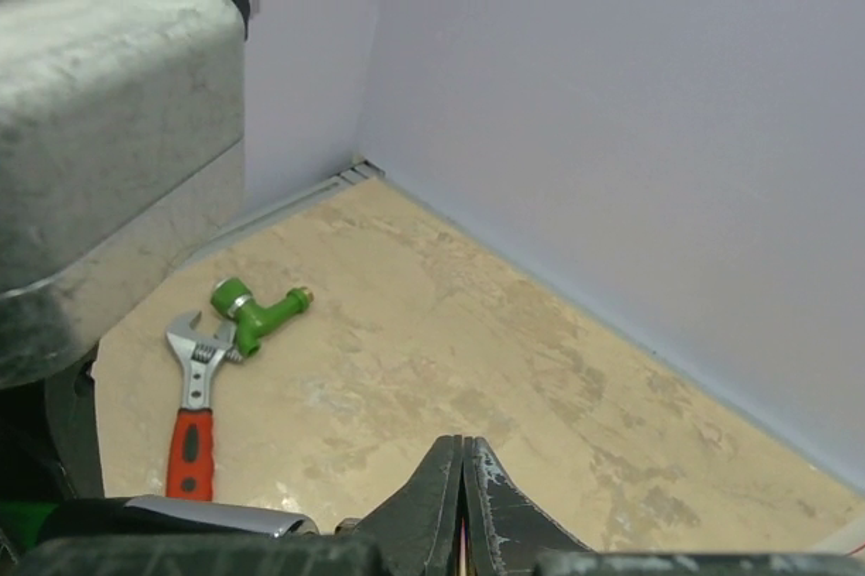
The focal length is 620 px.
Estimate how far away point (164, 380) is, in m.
0.571
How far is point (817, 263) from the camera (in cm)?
65.0
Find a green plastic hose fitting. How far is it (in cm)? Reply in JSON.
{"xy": [252, 312], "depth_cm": 62.3}
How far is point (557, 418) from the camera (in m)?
0.673
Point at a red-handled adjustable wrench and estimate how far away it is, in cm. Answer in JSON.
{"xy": [192, 431], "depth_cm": 52.9}
